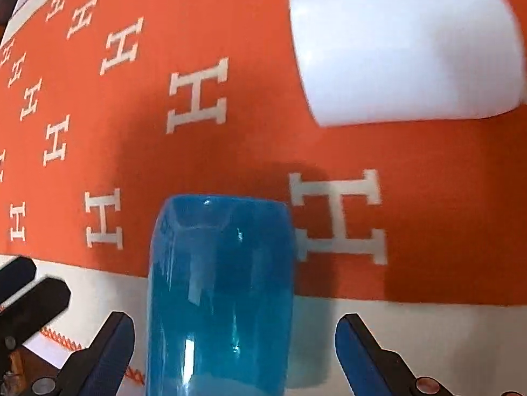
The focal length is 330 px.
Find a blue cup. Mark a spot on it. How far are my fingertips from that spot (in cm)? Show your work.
Where the fingertips would meet: pixel (237, 328), depth ≈ 12.9 cm
Blue cup: pixel (220, 325), depth ≈ 12.7 cm
Forward = object depth − fingertip depth = 12.7 − 12.9 = -0.2 cm
Right of the fingertips ≈ -0.6 cm
Down from the fingertips ≈ -0.2 cm
Distance = √(forward² + right² + down²) = √((-0.2)² + (-0.6)² + (-0.2)²) = 0.7 cm
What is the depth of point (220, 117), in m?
0.192
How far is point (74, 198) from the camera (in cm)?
26.7
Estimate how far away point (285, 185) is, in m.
0.172
